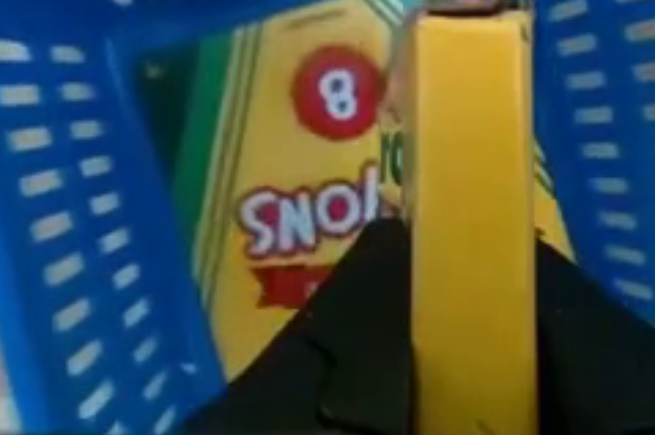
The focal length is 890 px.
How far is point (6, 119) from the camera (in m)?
0.129
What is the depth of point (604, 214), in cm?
16.9
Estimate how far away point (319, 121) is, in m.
0.170
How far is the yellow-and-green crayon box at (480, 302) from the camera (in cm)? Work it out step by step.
Actual span ≈ 1.0 cm
Edge pixels: (411, 304), (534, 302)
Span in the image = √((534 - 411)² + (304 - 302)²) = 123 px
Distance from the camera = focal length × actual span / span in the image = 890 × 1.0 / 123 = 7.2 cm
